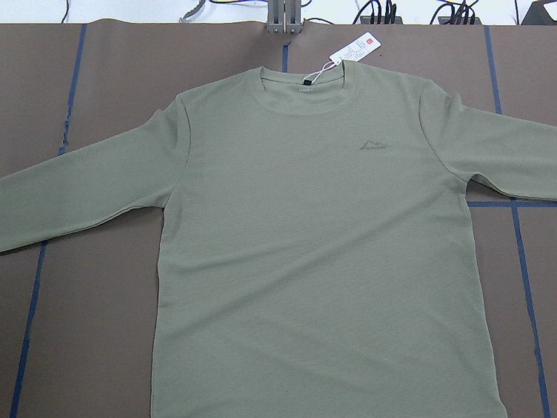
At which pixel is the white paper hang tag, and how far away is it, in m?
(364, 46), 1.024 m
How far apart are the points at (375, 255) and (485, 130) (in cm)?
33.4
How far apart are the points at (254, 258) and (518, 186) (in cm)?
48.3
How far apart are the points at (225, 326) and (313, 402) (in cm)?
18.1
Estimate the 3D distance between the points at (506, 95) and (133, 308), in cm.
78.0
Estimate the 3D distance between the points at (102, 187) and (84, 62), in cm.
28.0
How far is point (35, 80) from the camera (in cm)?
98.3
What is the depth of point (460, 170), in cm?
91.2
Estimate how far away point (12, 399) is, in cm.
78.2
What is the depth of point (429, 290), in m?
0.85
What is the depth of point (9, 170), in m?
0.92
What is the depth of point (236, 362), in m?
0.80
